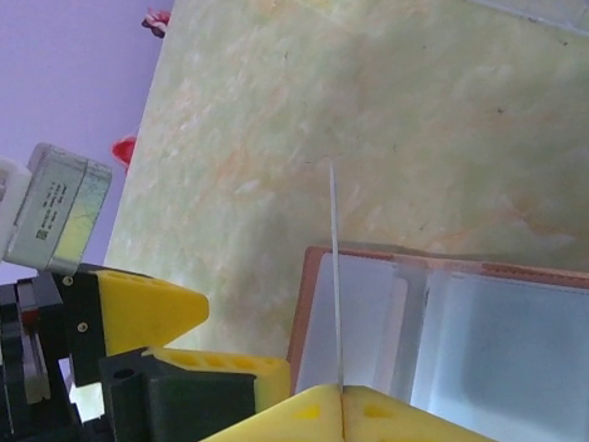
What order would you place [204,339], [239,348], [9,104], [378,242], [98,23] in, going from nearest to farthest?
[378,242], [239,348], [204,339], [9,104], [98,23]

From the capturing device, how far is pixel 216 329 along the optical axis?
0.318 m

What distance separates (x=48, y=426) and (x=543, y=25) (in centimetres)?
21.6

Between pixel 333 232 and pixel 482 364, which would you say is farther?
pixel 333 232

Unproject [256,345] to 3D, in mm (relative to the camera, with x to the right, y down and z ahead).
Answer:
(-21, 70, 275)

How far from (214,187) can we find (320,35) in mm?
138

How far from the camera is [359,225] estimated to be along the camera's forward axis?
0.227 meters

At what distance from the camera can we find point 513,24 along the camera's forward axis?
0.180 metres

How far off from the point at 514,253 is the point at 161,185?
14.70 inches

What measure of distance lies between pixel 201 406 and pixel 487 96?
5.96 inches

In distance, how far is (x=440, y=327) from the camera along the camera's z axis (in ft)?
0.564

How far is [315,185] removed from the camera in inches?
10.38

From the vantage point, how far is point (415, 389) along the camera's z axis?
0.572 ft

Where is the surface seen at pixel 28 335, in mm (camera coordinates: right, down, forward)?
(-98, 42, 187)

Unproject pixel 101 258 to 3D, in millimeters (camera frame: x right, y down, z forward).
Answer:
(-244, 47, 640)

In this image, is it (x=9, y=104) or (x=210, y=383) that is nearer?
(x=210, y=383)

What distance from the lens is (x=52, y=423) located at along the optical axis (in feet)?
0.532

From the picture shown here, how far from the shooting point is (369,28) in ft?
0.838

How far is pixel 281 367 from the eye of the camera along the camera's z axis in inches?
7.59

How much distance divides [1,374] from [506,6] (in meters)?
0.228

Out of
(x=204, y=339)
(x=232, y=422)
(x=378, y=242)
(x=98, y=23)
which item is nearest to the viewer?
(x=232, y=422)

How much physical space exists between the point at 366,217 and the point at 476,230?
6.1 centimetres

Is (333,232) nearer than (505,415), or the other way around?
(505,415)
